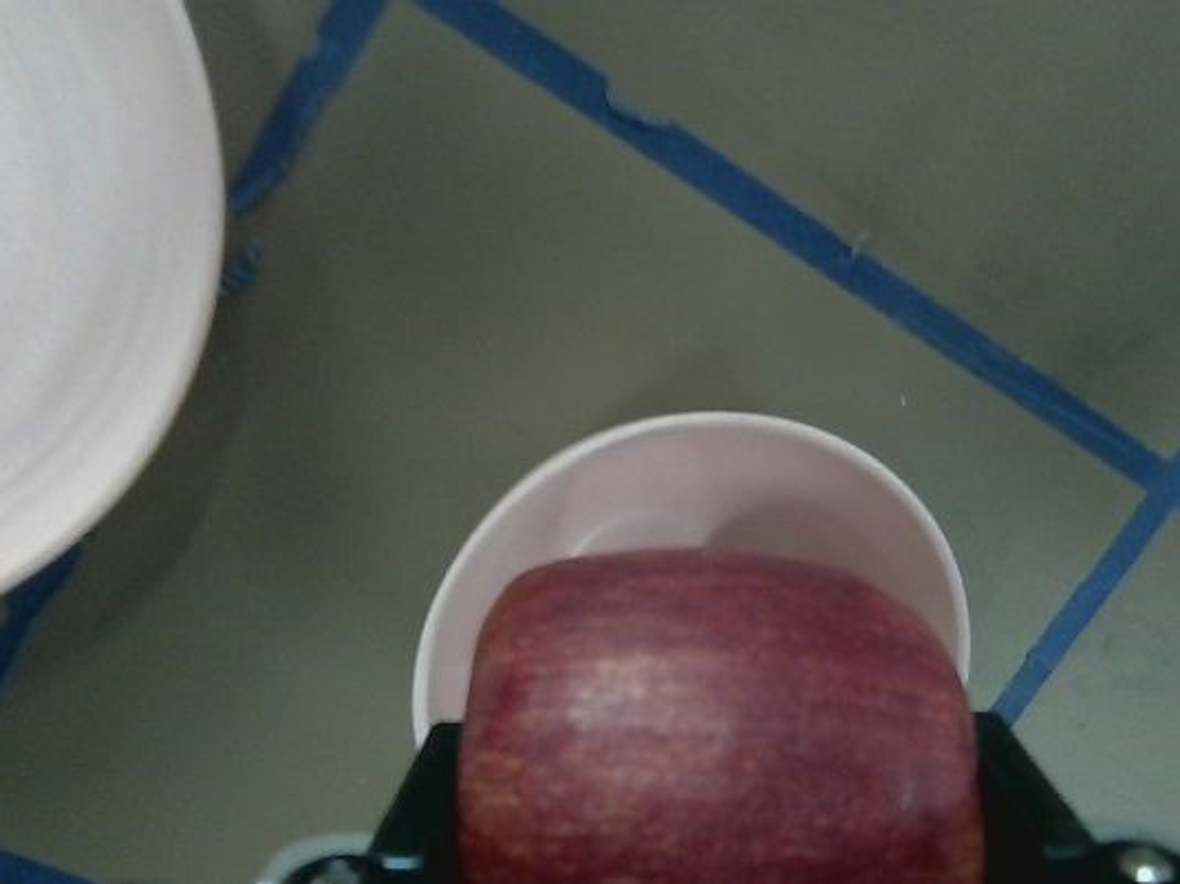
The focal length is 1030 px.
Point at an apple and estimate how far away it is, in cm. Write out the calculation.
Pixel: (717, 810)
Opposite edges: (459, 803), (978, 803)
Apparent span = 978 - 459 = 519 px
Real span: about 6.5 cm
Distance from the camera = focal length * real span / apparent span = 1030 * 6.5 / 519 = 12.9 cm
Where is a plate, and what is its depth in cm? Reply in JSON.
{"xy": [67, 148], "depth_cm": 21.5}
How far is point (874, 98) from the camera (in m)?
0.245
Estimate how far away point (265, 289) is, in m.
0.234
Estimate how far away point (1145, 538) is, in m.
0.291
